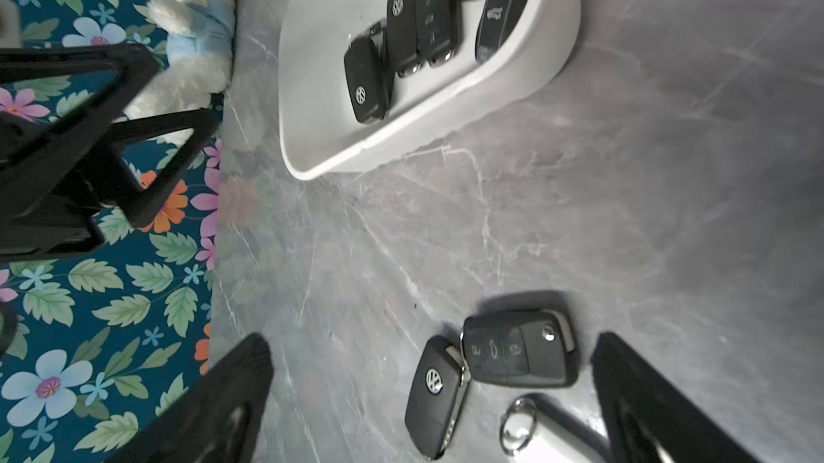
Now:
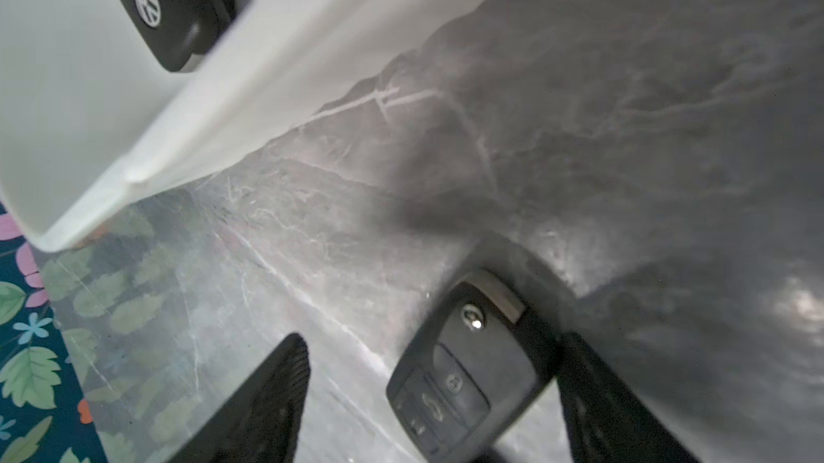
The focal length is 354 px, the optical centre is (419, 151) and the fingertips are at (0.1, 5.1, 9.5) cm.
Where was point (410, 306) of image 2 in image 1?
[436, 254]
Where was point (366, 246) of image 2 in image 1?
[422, 221]
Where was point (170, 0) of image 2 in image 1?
[369, 94]
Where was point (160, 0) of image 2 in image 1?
[366, 94]
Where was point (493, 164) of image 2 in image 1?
[482, 184]
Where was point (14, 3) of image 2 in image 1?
[306, 84]
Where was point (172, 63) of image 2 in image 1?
[361, 119]
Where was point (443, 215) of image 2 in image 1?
[458, 206]
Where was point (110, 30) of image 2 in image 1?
[333, 99]
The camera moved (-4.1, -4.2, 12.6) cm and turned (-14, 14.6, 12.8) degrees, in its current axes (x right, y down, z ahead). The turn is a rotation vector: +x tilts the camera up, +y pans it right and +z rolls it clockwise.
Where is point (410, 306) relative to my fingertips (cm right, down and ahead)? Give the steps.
Same point in image 1: (436, 254)
Lens distortion: small
Corrected for the turn = (436, 254) rotated by (14, -14.6, -12.8) degrees = (359, 170)
Shift in y = 170 − 306 = -136 px
Pixels from centre = 170 − 151 = 19 px
Depth = (focal length × move down − pixels from centre × move ahead) / shift = (354 × (-4.2) − 19 × 12.6) / (-136) = (-1486.8 − 239.4) / (-136) = -1726.2 / (-136) = 12.7 cm
Right of the camera ≈ -0.3 cm
Down from the camera ≈ 5.2 cm
Offset = (right, down, depth) − fingertips = (-0.3, 5.2, 12.7) − (0.1, 5.1, 9.5) = (-0.4, 0.1, 3.2) cm
Would closing now pinch that exact spot? no
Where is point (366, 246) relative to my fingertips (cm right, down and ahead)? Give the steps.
Same point in image 1: (422, 221)
Lens distortion: small
Corrected for the turn = (422, 221) rotated by (14, -14.6, -12.8) degrees = (337, 142)
Shift in y = 142 − 246 = -104 px
Pixels from centre = 142 − 151 = -9 px
Depth = (focal length × move down − pixels from centre × move ahead) / shift = (354 × (-4.2) − (-9) × 12.6) / (-104) = (-1486.8 − (-113.4)) / (-104) = -1373.4 / (-104) = 13.2 cm
Right of the camera ≈ -2.0 cm
Down from the camera ≈ 3.3 cm
Offset = (right, down, depth) − fingertips = (-2.0, 3.3, 13.2) − (0.1, 5.1, 9.5) = (-2.1, -1.8, 3.7) cm
Would closing now pinch that exact spot? no
